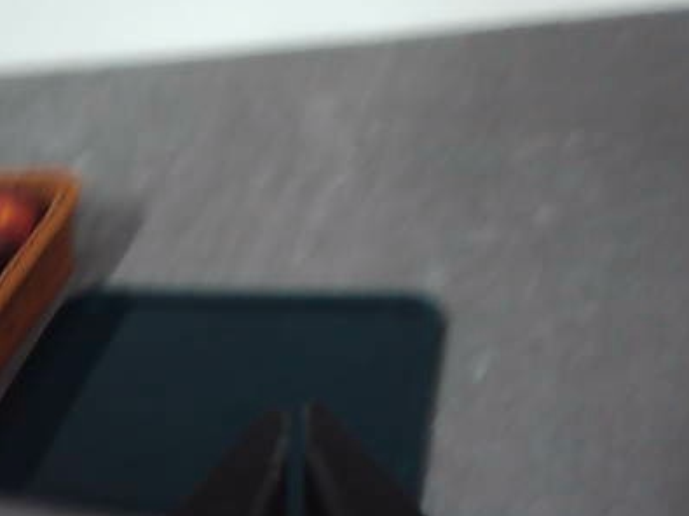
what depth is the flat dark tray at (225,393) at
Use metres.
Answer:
0.460 metres
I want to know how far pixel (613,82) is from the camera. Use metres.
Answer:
0.620 metres
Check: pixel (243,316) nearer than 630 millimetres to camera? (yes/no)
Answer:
Yes
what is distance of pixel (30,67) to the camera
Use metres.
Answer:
0.887 metres
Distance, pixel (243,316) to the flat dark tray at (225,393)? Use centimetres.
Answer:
6.1 centimetres
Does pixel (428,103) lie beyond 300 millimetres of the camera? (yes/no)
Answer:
Yes
